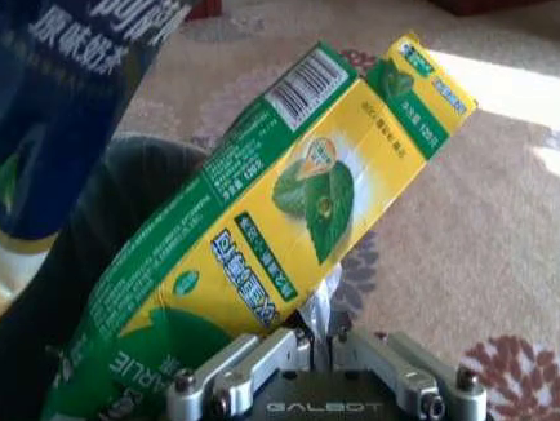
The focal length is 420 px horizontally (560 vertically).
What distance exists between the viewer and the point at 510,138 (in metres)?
1.04

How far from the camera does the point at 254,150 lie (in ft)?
0.55

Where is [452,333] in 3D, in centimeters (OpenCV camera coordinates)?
(27.8, 14.8, 67.4)

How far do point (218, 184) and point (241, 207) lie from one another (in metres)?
0.01

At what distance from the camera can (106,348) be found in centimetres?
16.4

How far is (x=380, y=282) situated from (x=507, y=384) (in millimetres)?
229

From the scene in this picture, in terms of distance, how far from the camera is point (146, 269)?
163 millimetres

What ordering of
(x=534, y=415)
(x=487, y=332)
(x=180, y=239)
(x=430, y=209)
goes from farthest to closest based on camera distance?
(x=430, y=209)
(x=487, y=332)
(x=534, y=415)
(x=180, y=239)

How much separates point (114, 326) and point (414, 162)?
0.13 metres

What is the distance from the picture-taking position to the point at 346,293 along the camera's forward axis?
738 mm

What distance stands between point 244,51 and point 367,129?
141.4 cm

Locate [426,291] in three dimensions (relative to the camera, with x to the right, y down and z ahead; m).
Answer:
(0.257, 0.105, 0.733)

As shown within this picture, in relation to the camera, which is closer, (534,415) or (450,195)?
(534,415)

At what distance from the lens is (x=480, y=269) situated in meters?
0.76

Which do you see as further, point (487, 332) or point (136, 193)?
point (487, 332)

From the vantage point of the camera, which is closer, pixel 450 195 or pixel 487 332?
pixel 487 332

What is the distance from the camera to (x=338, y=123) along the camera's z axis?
6.56 inches

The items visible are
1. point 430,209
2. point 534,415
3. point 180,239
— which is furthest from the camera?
point 430,209

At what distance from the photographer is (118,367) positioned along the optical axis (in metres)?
0.17

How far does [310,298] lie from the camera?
173 millimetres

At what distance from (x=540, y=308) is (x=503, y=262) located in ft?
0.30

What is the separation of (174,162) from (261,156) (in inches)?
3.34

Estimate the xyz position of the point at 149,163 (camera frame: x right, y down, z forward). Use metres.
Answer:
(-0.072, -0.020, 0.233)
